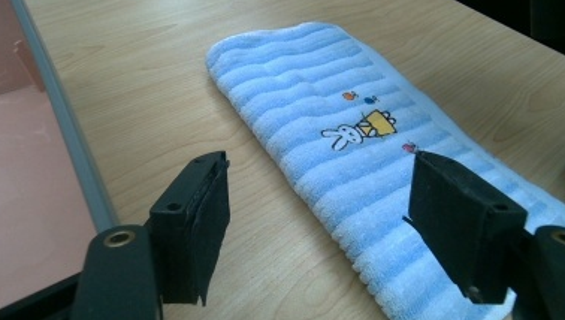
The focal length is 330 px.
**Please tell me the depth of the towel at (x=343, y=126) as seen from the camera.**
226 mm

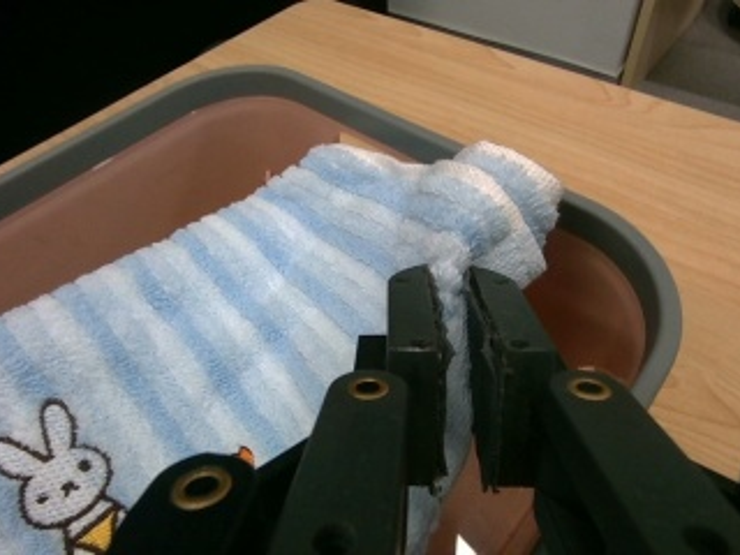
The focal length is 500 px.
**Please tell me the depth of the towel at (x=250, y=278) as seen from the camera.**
154 mm

